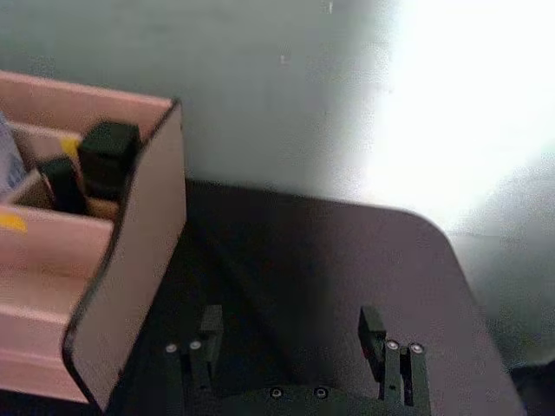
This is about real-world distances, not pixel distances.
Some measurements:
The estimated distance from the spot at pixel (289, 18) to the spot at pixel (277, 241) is 21.7 cm.
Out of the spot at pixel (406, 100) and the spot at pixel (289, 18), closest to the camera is the spot at pixel (289, 18).
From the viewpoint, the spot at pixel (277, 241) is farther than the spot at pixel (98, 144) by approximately 16.2 cm.
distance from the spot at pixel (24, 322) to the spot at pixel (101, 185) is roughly 8.7 cm
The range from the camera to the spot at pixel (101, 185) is 21.5 cm.
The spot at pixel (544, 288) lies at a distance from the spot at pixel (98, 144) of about 70.9 cm.
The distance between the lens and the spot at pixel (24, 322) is 18.1 cm.
